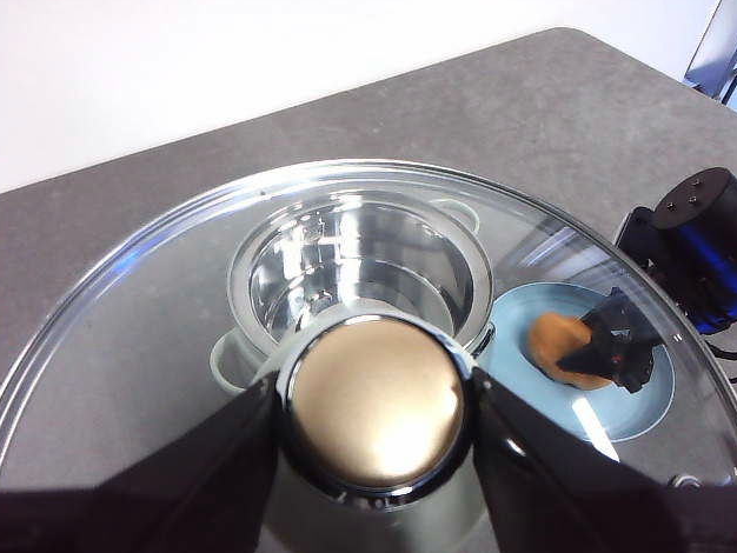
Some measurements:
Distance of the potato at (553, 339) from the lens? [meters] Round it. I'd estimate 0.54 meters.
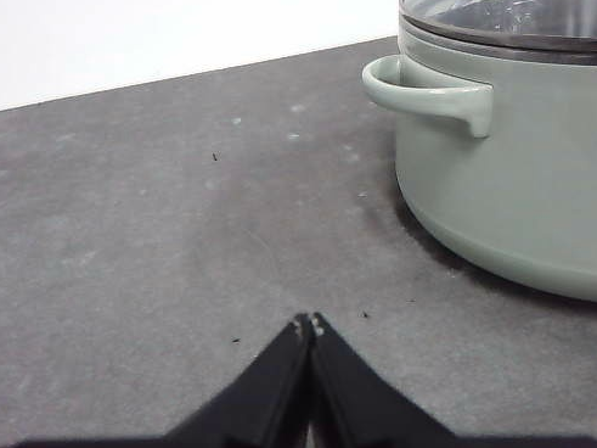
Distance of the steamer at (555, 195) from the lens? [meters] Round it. I'd estimate 0.24 meters.
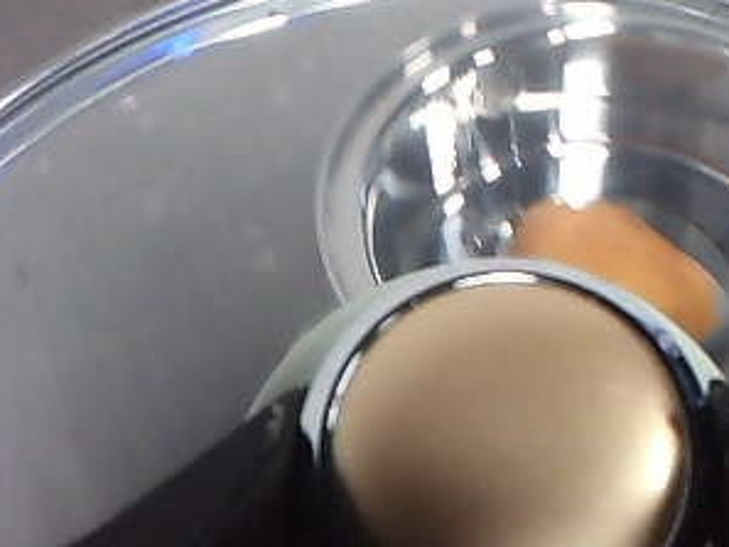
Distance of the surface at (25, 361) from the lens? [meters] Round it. I'd estimate 0.57 meters.
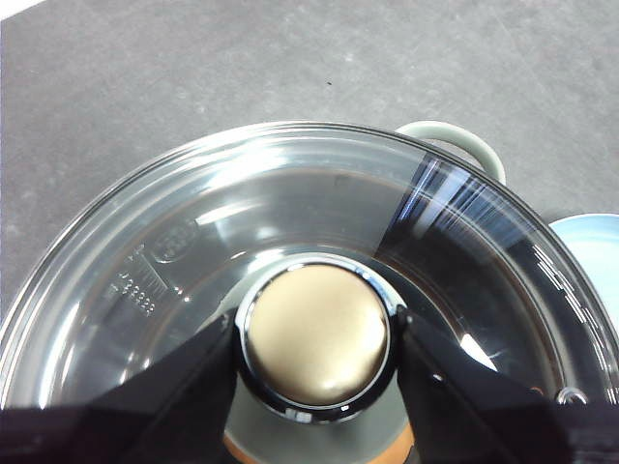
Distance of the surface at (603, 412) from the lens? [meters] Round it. I'd estimate 0.06 meters.
